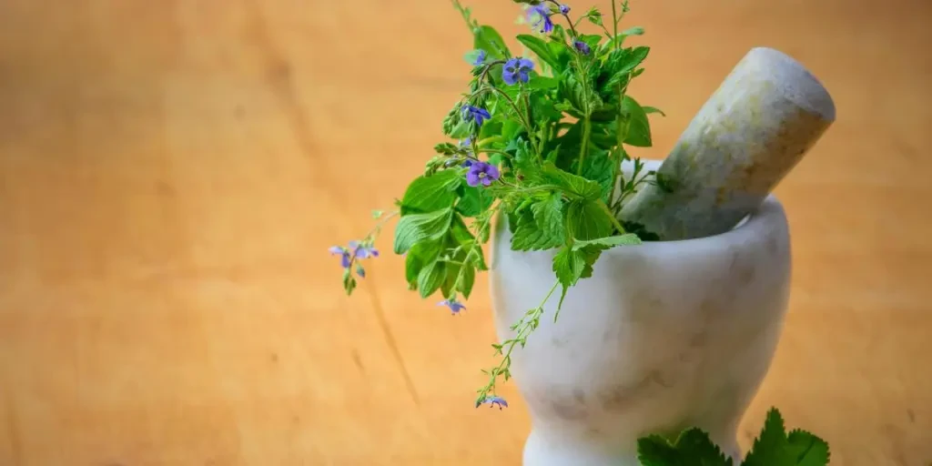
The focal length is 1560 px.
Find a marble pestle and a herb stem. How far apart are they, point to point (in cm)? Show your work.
Marble pestle: pixel (734, 148), depth ≈ 52.0 cm
Herb stem: pixel (511, 343), depth ≈ 50.6 cm
Offset across the image ≈ 9.8 cm
Depth offset = 52.0 - 50.6 = 1.4 cm
Total distance = sqrt(offset across the image^2 + depth offset^2) = sqrt(9.8^2 + 1.4^2) = 9.9 cm
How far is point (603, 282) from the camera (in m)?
0.494
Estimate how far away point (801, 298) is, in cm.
69.3
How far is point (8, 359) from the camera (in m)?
0.651
